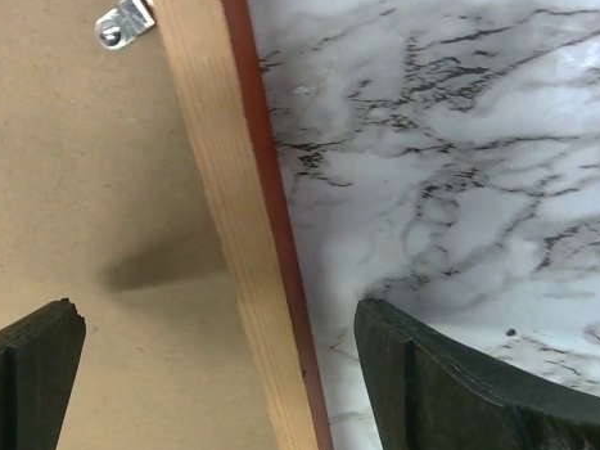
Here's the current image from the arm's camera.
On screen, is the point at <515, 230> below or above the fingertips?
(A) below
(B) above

(B) above

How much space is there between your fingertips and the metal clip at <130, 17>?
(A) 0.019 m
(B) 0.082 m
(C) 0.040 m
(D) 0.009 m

(B) 0.082 m

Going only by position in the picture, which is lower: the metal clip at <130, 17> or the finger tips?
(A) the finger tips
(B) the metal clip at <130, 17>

(A) the finger tips

